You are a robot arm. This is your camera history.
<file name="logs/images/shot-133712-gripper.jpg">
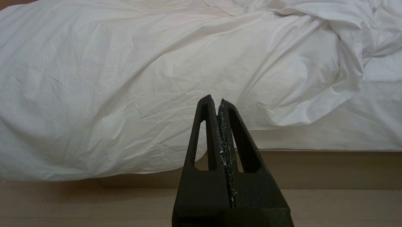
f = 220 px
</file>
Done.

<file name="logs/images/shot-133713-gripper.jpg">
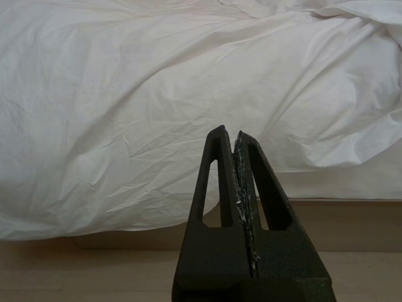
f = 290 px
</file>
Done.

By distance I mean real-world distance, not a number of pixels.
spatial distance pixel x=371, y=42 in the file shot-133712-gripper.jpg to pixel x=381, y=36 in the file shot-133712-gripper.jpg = 11.0 centimetres
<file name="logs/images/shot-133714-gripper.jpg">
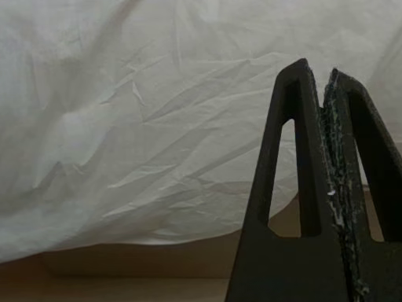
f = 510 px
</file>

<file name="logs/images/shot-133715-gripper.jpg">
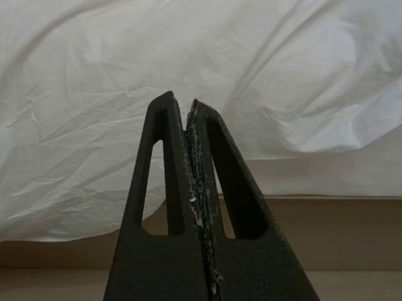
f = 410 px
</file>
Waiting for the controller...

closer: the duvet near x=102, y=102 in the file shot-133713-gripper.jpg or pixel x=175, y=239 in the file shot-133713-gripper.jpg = the duvet near x=102, y=102 in the file shot-133713-gripper.jpg
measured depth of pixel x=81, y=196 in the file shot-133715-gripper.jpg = 50.3 centimetres
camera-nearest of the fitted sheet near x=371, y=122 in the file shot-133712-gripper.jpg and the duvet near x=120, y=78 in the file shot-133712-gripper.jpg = the duvet
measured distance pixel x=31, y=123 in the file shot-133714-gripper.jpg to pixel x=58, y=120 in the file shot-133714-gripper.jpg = 2.6 centimetres
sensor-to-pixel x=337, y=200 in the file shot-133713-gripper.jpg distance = 60.9 centimetres
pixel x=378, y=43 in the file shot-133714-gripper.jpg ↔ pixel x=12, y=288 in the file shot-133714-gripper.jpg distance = 75.8 centimetres
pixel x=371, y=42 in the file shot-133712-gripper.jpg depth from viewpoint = 44.9 centimetres
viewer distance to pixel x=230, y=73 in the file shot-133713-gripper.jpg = 45.6 centimetres
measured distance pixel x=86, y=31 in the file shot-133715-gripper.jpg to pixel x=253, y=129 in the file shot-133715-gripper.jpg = 23.2 centimetres
